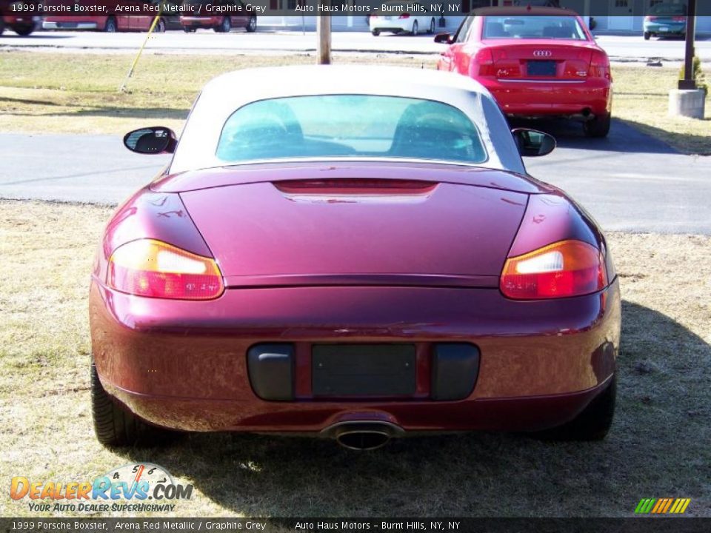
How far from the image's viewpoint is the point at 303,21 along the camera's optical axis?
143 feet

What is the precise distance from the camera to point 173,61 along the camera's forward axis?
24.1 m

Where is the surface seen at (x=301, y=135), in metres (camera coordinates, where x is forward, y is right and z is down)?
(3.84, -0.21, -0.51)

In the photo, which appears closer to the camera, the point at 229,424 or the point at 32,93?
the point at 229,424

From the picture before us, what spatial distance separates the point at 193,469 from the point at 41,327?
187 centimetres

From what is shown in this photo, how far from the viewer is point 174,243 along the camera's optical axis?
9.64 ft

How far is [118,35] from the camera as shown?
37219 mm

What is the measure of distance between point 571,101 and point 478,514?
29.9 feet

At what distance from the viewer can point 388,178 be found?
3.27 m

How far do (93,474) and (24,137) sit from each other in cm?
980

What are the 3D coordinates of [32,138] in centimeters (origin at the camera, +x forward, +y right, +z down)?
(1216, -395, -156)

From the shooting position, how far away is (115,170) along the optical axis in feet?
32.4

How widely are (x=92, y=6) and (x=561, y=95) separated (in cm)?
3069

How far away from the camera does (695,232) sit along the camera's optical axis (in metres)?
7.30

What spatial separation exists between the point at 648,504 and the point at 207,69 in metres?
20.2

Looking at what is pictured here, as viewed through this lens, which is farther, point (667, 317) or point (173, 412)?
point (667, 317)

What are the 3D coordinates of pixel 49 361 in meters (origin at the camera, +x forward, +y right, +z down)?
(4.43, -1.37, 0.42)

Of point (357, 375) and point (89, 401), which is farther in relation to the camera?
point (89, 401)

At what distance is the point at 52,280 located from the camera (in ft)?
19.0

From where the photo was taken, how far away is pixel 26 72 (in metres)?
21.4

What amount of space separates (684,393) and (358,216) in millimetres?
1910

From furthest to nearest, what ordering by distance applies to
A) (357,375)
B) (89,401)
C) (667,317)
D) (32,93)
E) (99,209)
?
(32,93) > (99,209) > (667,317) > (89,401) > (357,375)

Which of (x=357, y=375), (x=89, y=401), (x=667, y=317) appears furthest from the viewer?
(x=667, y=317)
